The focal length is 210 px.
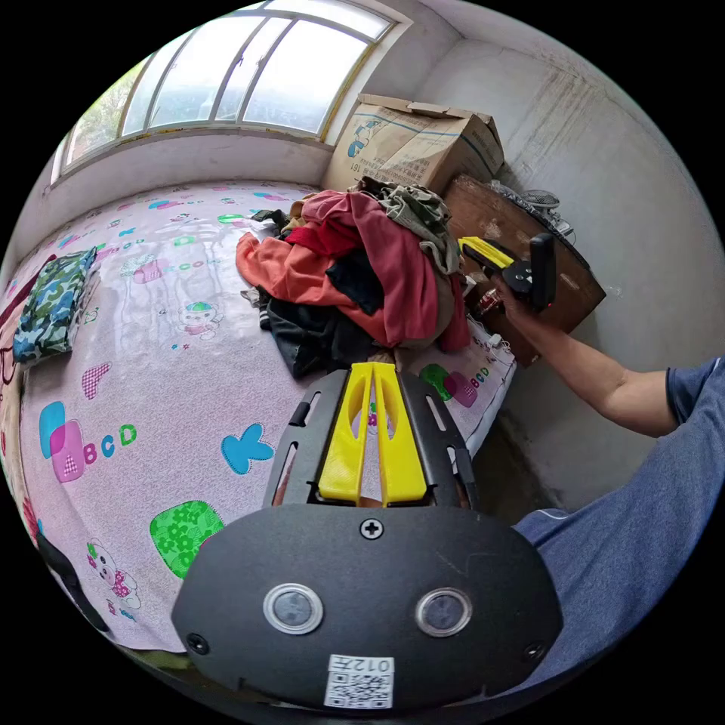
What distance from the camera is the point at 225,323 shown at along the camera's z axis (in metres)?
0.483

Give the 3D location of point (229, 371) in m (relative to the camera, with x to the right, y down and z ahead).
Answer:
(-0.302, 0.007, 0.419)

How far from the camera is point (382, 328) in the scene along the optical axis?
58.2cm

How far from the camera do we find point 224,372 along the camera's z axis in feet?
1.346

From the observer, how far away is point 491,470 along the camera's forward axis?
5.832ft

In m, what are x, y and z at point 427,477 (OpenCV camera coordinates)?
(0.022, 0.038, 0.067)

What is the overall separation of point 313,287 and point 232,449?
455 mm

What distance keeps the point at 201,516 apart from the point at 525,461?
2.838 metres

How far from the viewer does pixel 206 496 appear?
0.864 ft

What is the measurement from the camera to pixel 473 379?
30.73 inches

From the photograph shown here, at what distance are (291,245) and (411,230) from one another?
0.377 m

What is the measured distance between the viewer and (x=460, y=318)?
0.740 m

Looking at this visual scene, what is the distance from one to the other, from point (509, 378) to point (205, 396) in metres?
1.168

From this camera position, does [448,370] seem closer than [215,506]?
No

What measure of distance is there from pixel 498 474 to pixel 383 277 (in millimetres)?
2248

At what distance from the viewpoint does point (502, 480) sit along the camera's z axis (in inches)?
69.50

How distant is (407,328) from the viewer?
57.5 cm

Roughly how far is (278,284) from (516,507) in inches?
108.76

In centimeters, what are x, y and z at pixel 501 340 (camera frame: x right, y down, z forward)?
(79.9, -16.0, 110.5)

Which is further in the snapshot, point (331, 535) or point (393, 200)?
point (393, 200)

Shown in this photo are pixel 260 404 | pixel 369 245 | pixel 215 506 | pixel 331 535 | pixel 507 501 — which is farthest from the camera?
pixel 507 501

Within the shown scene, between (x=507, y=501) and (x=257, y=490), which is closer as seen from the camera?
(x=257, y=490)

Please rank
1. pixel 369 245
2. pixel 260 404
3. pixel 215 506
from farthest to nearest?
pixel 369 245, pixel 260 404, pixel 215 506
